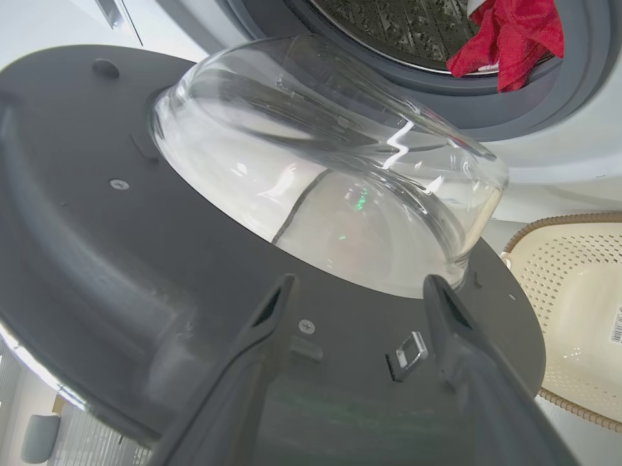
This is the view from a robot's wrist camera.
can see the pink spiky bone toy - no
estimated depth of the spot at (604,378) - 399mm
the spot at (601,162) depth - 273mm
